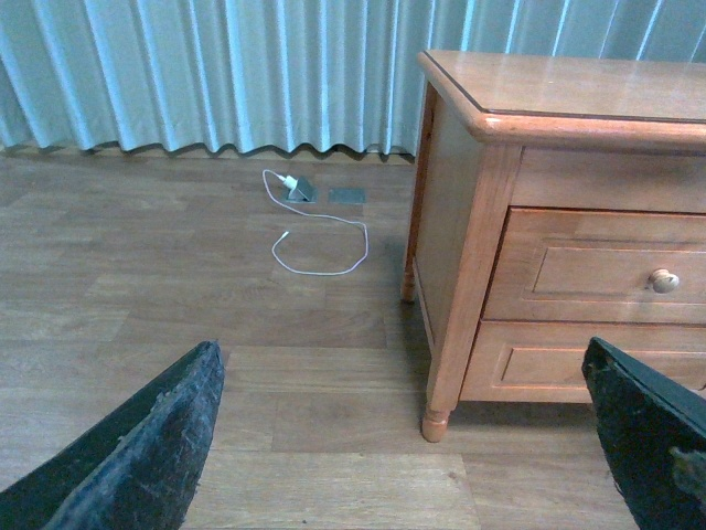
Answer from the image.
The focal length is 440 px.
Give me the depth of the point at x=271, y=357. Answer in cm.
83.1 cm.
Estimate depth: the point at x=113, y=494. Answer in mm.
66 mm.
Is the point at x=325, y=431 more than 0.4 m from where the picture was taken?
Yes.
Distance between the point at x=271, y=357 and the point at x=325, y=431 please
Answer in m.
0.195 m.
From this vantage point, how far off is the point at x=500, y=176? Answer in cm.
41.7 cm.
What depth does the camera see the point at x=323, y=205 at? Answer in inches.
53.5 in.
